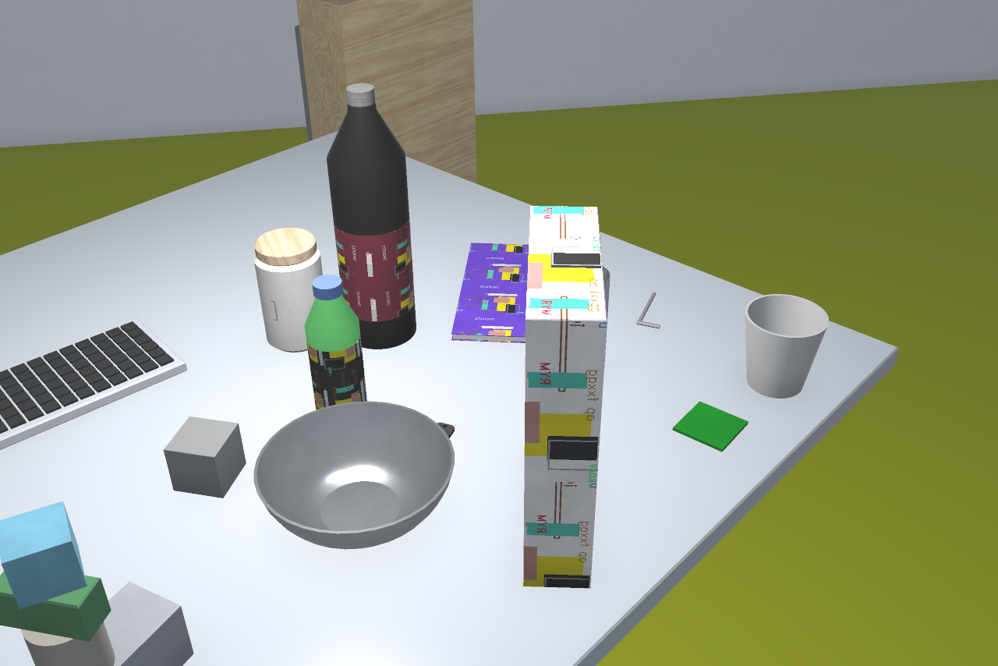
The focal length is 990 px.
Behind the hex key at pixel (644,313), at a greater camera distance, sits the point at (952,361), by 116.1 centimeters.
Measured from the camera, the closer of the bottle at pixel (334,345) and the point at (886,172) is the bottle at pixel (334,345).
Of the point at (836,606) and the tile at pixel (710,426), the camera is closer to the tile at pixel (710,426).
